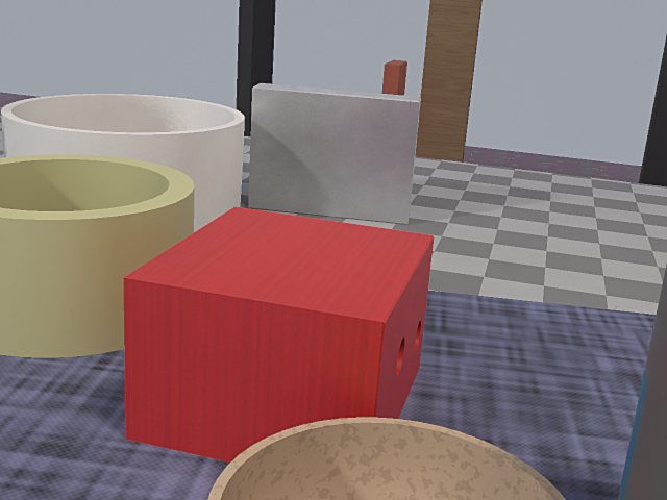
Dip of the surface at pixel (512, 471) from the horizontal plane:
89 deg
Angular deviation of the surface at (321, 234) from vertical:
90 deg
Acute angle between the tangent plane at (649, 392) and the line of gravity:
0 deg
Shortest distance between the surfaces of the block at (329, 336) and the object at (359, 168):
16.9 cm
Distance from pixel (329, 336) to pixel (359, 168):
25.4 cm
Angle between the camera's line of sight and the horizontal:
19 deg
